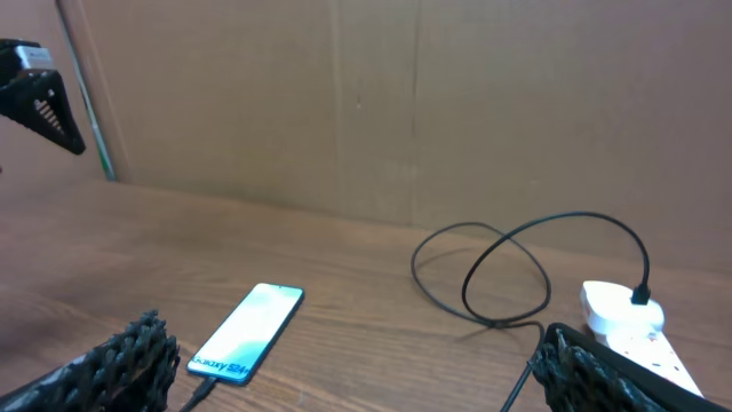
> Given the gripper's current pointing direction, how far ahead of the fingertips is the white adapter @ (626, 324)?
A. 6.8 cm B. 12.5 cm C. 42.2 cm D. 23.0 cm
D
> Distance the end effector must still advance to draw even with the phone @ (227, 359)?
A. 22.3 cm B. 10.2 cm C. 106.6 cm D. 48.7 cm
A
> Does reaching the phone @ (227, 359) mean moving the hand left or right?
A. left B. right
A
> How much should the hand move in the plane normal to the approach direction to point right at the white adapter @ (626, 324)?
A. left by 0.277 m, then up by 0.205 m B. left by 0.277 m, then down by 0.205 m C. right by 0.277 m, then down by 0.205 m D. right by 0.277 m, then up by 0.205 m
C
